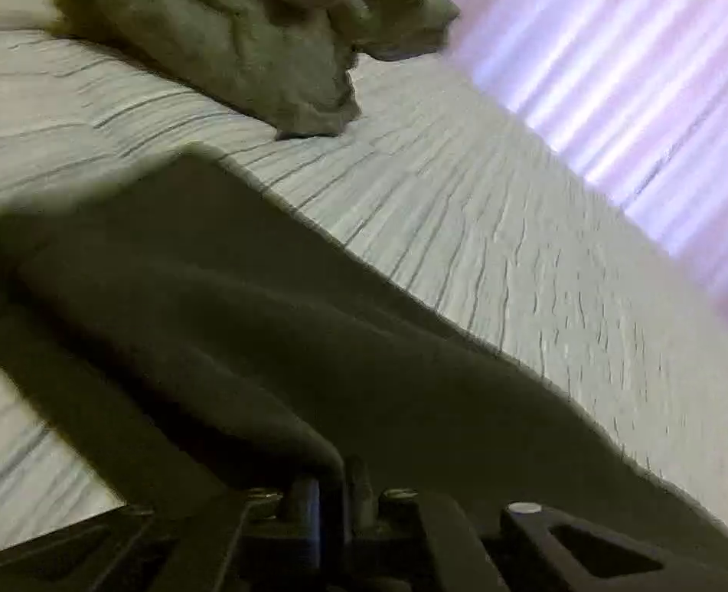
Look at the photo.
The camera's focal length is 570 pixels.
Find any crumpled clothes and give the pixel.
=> [216, 7]
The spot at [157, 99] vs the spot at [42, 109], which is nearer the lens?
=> spot at [42, 109]
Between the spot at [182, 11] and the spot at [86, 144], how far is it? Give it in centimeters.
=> 11.1
